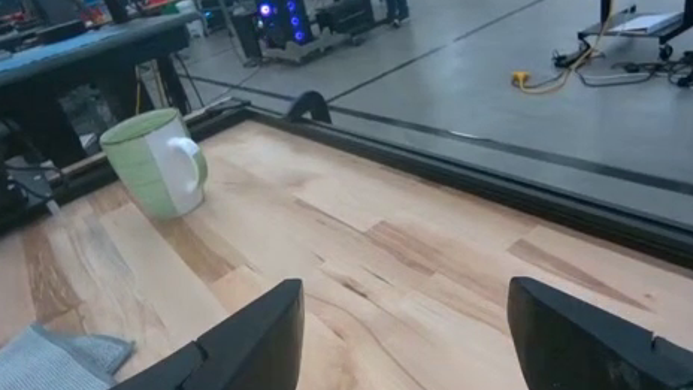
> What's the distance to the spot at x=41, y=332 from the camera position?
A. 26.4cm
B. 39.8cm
B. 39.8cm
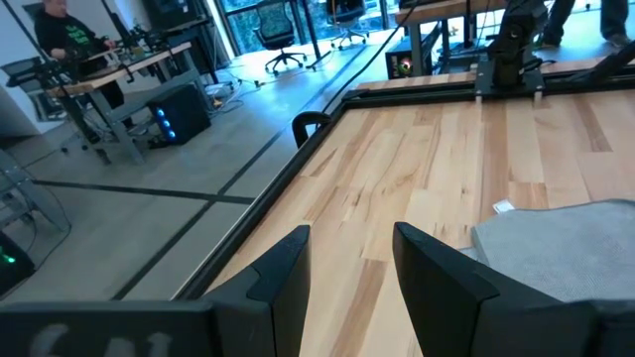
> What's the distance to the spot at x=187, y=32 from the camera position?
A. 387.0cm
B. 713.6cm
A. 387.0cm
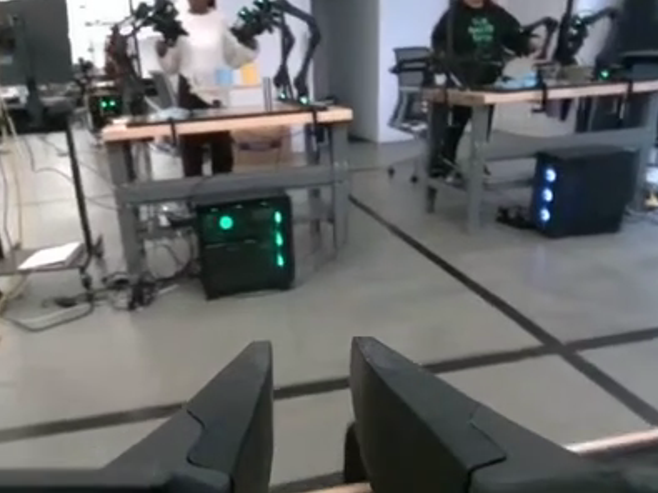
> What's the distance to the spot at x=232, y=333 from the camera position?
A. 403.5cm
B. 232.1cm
B. 232.1cm
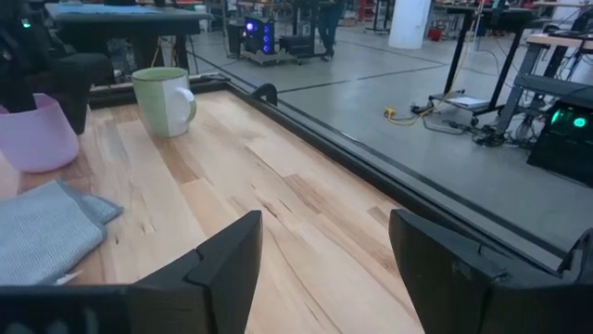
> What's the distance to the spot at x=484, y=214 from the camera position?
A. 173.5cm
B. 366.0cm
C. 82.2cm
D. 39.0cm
A. 173.5cm
